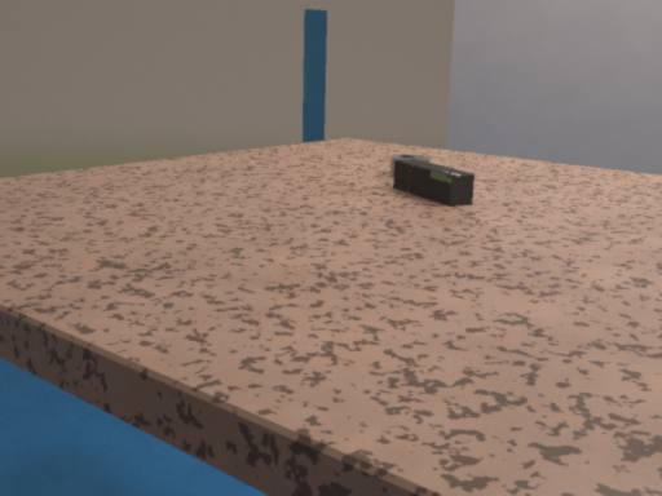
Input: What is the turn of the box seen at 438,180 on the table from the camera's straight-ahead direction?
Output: ~27 degrees
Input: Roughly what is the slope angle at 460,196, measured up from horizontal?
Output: ~90 degrees
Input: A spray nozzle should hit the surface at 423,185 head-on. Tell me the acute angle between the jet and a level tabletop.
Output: ~0 degrees
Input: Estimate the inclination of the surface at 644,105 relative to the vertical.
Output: ~0 degrees
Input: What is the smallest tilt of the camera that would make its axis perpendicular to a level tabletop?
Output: ~76 degrees
